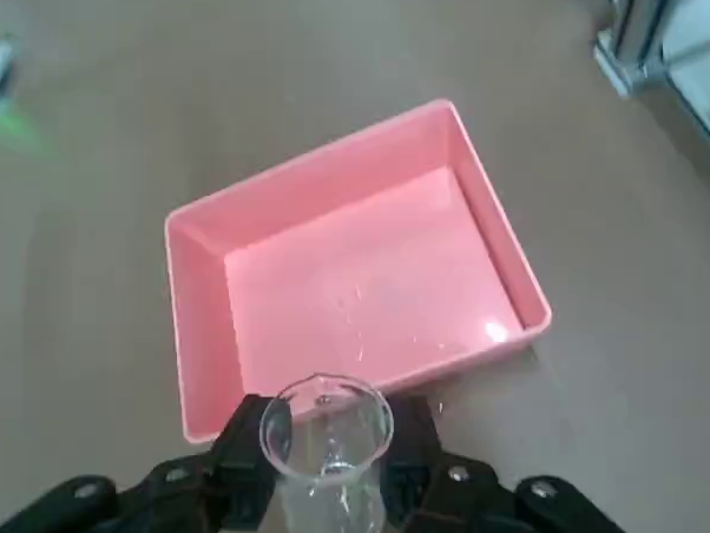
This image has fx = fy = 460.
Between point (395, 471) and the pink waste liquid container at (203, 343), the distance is 0.389 m.
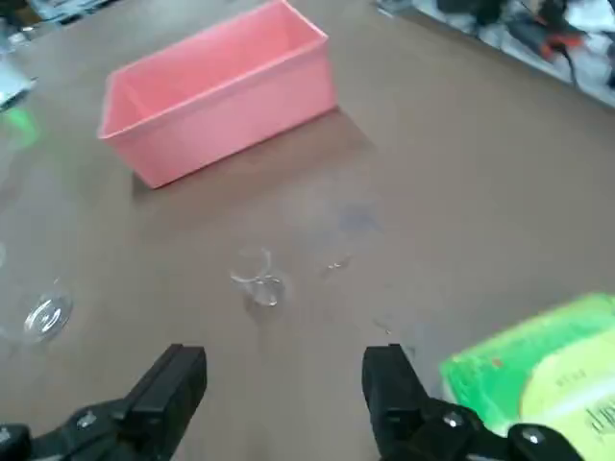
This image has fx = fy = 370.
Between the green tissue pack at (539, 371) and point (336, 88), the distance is 0.498 m.
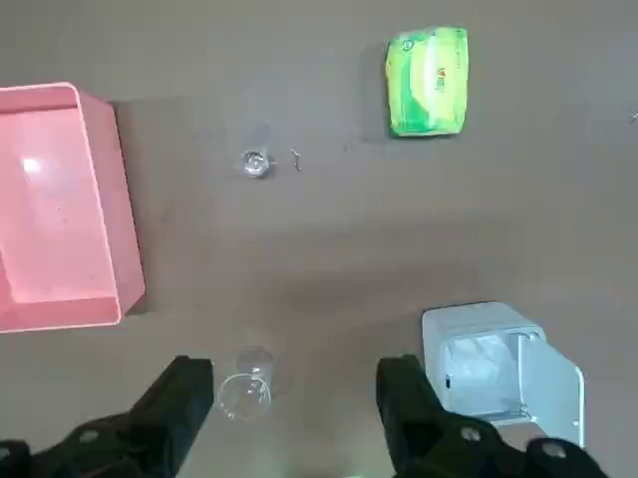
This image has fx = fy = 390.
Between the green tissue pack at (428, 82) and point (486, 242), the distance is 0.269 m.
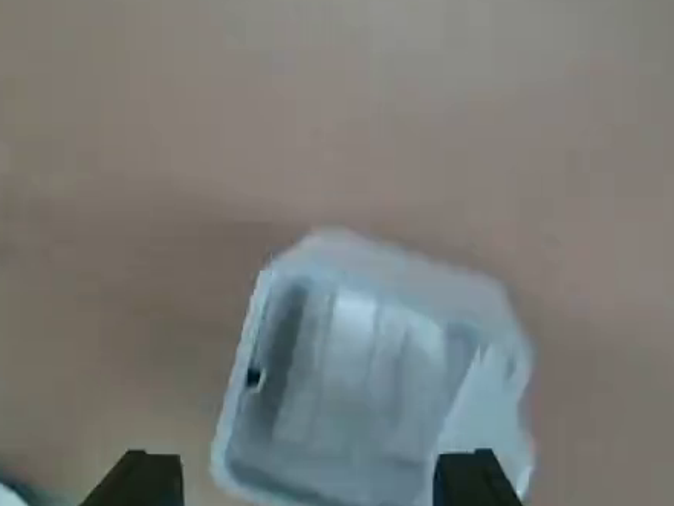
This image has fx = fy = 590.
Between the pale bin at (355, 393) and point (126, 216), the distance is 0.213 m.
